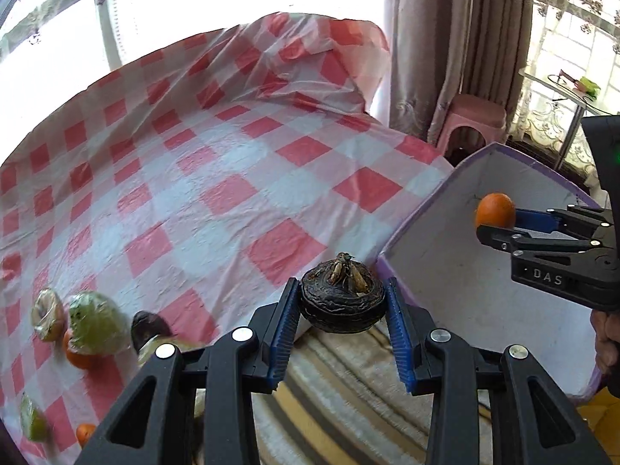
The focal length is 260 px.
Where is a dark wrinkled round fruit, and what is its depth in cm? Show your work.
Position in the image: (341, 301)
Edges: (313, 325), (369, 270)
Size in pixels = √((369 − 313)² + (325 − 270)²) = 78 px
Real size ≈ 3.4 cm
Depth = focal length × real size / size in pixels = 260 × 3.4 / 78 = 11.3 cm
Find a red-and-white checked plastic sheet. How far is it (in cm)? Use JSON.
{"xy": [192, 160], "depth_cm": 33.6}
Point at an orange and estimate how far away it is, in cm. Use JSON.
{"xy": [496, 211], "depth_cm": 20.1}
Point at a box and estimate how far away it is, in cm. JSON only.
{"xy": [427, 202], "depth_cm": 26.2}
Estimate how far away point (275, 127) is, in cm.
38.4
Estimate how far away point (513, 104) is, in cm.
119.0
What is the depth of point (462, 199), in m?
0.383
